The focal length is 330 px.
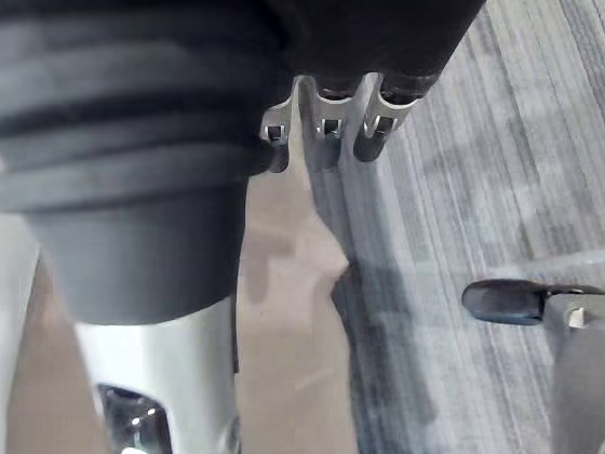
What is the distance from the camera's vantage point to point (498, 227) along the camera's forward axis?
0.56 metres

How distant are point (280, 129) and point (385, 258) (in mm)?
523

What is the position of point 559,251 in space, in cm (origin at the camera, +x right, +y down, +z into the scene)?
(39.5, 3.8, 52.7)

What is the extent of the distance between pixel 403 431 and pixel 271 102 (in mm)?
660

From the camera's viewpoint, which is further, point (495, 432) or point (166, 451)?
point (495, 432)

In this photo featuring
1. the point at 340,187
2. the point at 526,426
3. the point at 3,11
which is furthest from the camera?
the point at 340,187

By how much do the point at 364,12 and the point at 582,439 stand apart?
264 millimetres

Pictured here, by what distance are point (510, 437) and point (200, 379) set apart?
64.7cm

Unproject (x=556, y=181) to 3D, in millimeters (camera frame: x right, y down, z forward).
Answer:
(400, -72, 541)

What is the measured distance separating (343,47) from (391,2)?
0.044 feet

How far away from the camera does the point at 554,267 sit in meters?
0.53

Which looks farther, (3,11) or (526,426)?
(526,426)

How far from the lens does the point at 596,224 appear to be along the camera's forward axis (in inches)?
20.17

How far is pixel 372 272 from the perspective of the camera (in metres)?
0.64

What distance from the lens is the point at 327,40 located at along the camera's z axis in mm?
75

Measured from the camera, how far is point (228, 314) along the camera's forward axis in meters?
0.06

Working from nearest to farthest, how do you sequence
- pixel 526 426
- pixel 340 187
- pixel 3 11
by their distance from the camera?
pixel 3 11 → pixel 526 426 → pixel 340 187

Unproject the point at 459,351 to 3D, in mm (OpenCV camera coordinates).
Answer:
(262, 210, 560)

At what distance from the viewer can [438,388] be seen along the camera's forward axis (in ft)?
1.85

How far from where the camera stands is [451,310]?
574mm

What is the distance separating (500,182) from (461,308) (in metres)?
0.22

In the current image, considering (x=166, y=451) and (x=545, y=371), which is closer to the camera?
(x=166, y=451)

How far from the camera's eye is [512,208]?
22.04 inches
